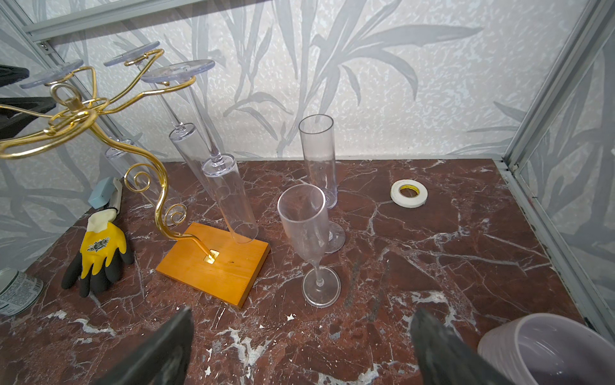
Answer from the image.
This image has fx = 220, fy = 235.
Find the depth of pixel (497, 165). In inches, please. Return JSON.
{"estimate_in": 20.2}

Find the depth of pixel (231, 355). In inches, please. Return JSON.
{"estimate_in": 13.4}

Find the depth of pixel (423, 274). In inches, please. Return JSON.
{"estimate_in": 14.6}

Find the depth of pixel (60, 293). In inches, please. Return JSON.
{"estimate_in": 18.8}

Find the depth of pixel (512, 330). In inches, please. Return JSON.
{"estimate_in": 9.3}

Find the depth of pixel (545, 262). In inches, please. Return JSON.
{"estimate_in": 13.8}

